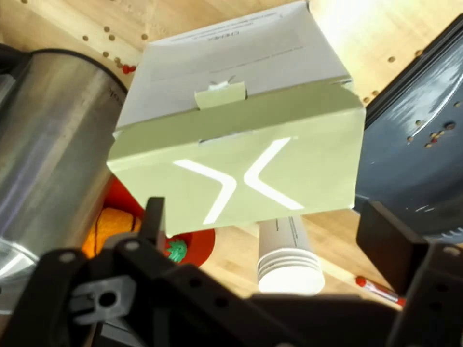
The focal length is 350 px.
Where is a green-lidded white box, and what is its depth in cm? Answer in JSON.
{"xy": [248, 160], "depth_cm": 23.6}
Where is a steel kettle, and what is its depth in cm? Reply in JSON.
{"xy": [7, 186], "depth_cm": 25.8}
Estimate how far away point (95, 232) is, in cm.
45.9
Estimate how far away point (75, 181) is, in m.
0.30
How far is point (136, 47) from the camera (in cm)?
36.3
